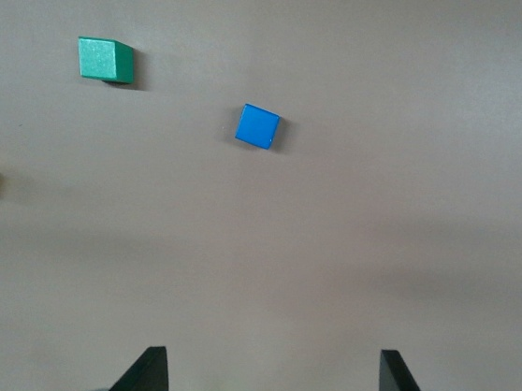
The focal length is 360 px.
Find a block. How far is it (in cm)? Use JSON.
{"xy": [105, 58], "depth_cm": 47.5}
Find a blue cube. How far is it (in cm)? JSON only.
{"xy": [258, 123], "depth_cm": 50.1}
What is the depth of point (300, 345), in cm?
65.3
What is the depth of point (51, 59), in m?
0.52
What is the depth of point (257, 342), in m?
0.65
